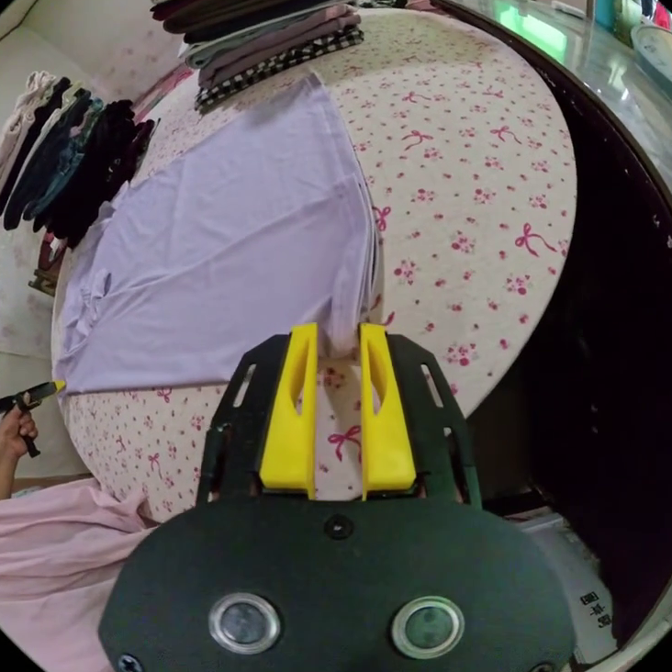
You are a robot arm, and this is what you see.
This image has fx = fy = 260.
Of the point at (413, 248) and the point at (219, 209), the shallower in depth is the point at (413, 248).
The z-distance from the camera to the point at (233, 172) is thirty-three centimetres.
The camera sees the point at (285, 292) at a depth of twenty-five centimetres.
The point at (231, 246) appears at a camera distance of twenty-nine centimetres.
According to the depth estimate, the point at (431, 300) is twenty-one centimetres from the camera.
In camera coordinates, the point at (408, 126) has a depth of twenty-five centimetres.
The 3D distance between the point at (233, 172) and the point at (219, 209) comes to seven centimetres.
